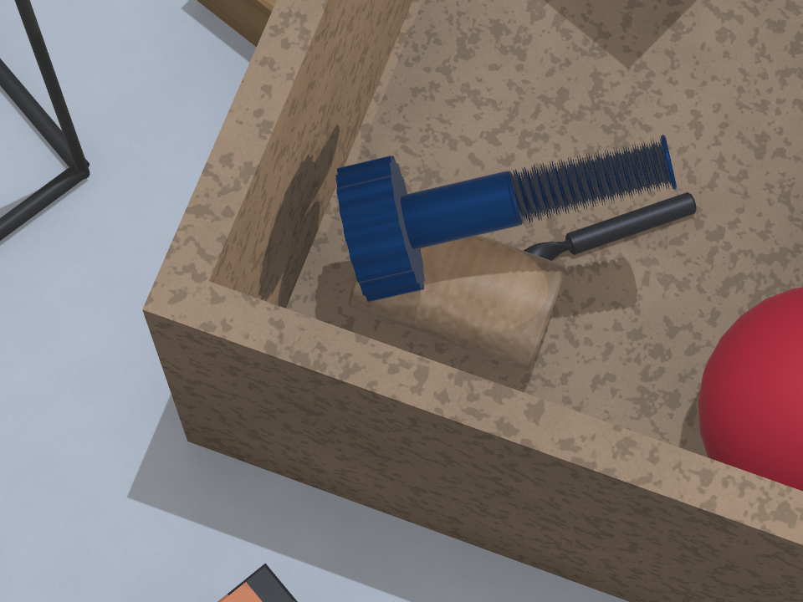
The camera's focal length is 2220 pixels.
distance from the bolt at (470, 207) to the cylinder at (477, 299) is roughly 1.5 inches
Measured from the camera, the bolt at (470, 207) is 23.8 inches away.
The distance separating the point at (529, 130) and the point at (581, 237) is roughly 1.6 inches.
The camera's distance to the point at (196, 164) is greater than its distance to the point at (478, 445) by 5.5 inches.
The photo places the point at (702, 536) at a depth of 21.8 inches.
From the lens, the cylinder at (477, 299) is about 25.0 inches away.
